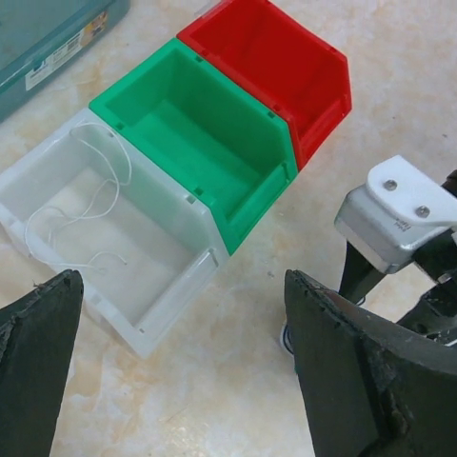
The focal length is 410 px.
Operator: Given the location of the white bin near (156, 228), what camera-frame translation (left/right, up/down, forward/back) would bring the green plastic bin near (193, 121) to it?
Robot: 3.8 cm left, 12.0 cm down and 5.1 cm back
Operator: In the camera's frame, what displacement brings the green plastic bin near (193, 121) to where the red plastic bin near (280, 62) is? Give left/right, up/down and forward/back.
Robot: 10.1 cm right, 7.3 cm up and 1.5 cm forward
